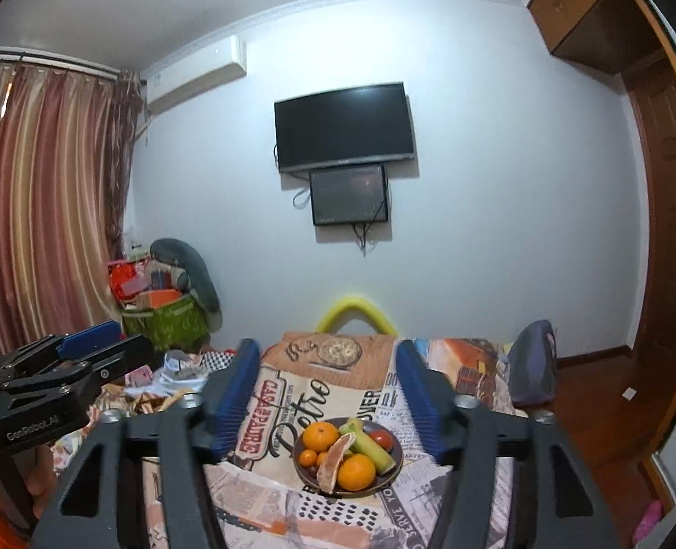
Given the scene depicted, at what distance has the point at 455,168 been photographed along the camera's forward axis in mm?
1313

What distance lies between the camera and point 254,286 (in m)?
1.678

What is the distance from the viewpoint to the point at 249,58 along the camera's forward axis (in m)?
1.383

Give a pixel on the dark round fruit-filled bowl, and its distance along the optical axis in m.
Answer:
(396, 466), 0.391 m

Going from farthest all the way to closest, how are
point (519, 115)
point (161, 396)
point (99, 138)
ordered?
point (99, 138) → point (519, 115) → point (161, 396)

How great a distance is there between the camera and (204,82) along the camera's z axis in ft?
4.626

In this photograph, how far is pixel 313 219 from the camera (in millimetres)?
1454

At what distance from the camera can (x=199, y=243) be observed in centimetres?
170.1

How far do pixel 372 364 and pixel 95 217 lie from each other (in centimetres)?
189.7

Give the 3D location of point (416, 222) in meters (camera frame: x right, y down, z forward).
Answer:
(0.404, -0.269, 1.414)

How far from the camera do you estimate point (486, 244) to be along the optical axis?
4.441 feet

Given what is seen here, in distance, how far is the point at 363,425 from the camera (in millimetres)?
490

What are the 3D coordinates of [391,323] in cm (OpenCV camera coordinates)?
(29.7, 27.0, 154.9)

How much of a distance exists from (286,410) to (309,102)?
144.0cm

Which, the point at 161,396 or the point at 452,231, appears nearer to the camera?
the point at 161,396

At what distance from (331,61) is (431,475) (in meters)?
1.831

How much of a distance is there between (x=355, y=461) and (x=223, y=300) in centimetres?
158.7
